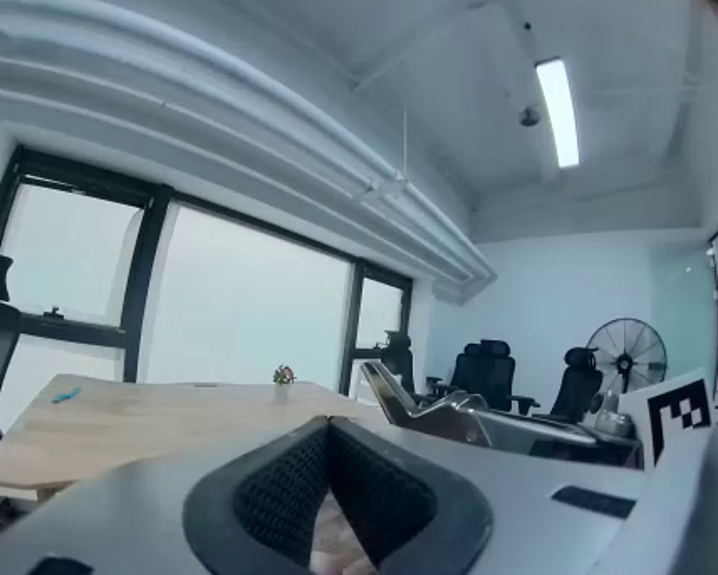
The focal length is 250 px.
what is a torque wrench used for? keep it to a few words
tightening bolts to a set torque
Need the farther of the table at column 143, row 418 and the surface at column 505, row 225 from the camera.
the surface at column 505, row 225
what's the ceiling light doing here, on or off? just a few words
it's switched on
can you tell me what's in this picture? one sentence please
it's a wide-angle view of an office-like room with a wooden table, black chairs, a big round fan, large windows and pipes along the ceiling, with part of a gripper in the foreground.
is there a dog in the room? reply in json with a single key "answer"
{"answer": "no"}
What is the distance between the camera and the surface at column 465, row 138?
2.56 m
